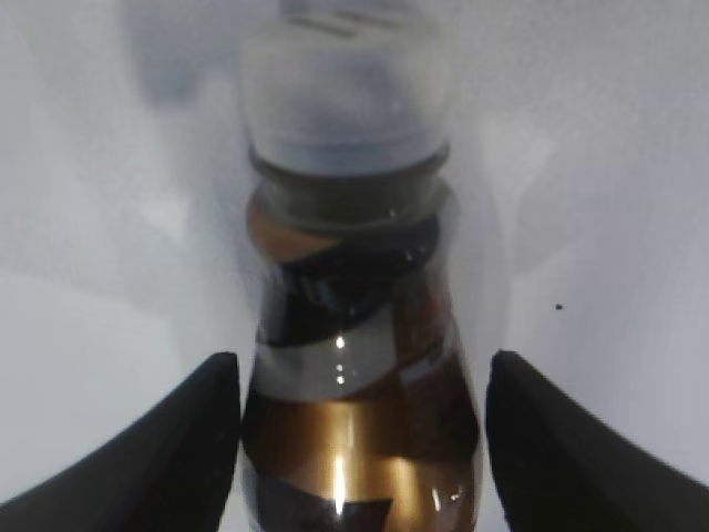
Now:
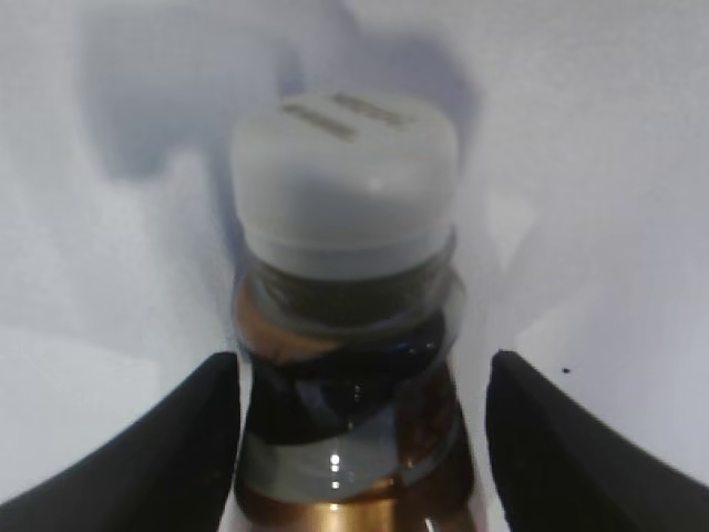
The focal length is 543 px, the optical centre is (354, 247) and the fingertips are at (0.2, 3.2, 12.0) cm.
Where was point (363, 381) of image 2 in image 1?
[363, 277]
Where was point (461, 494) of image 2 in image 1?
[453, 402]
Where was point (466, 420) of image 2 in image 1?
[463, 346]
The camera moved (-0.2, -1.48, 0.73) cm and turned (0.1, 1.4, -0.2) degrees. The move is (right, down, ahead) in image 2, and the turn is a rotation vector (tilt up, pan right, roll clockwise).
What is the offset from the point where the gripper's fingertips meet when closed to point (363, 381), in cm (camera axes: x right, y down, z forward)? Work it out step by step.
Same point in image 1: (363, 277)
Lens distortion: small
With the camera's turn undone = (363, 277) rotated by (-0.1, -1.4, 0.2) degrees = (350, 278)
Parallax in y = 278 - 381 = -103 px
Pixels from centre = 278 - 247 = 31 px
Depth = (focal length * move down - pixels from centre * move ahead) / parallax = (543 * (-1.48) - 31 * 0.73) / (-103) = (-803.64 - 22.63) / (-103) = -826.27 / (-103) = 8.0 cm
Right of the camera = (x - centre x) * depth / focal length = (363 - 354) * 8.0 / 543 = 0.1 cm
Down from the camera = (y - centre y) * depth / focal length = (381 - 247) * 8.0 / 543 = 2.0 cm
Offset = (right, down, depth) - fingertips = (0.1, 2.0, 8.0) - (0.2, 3.2, 12.0) = (-0.1, -1.2, -4.0) cm
Between the fingers? no
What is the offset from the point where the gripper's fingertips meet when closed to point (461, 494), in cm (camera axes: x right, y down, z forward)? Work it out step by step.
Same point in image 1: (453, 402)
Lens distortion: small
With the camera's turn undone = (453, 402) rotated by (-0.1, -1.4, 0.2) degrees = (439, 403)
Parallax in y = 403 - 494 = -91 px
Pixels from centre = 403 - 247 = 156 px
Depth = (focal length * move down - pixels from centre * move ahead) / parallax = (543 * (-1.48) - 156 * 0.73) / (-91) = (-803.64 - 113.88) / (-91) = -917.52 / (-91) = 10.1 cm
Right of the camera = (x - centre x) * depth / focal length = (461 - 354) * 10.1 / 543 = 2.0 cm
Down from the camera = (y - centre y) * depth / focal length = (494 - 247) * 10.1 / 543 = 4.6 cm
Offset = (right, down, depth) - fingertips = (2.0, 4.6, 10.1) - (0.2, 3.2, 12.0) = (1.8, 1.4, -1.9) cm
Between the fingers? yes
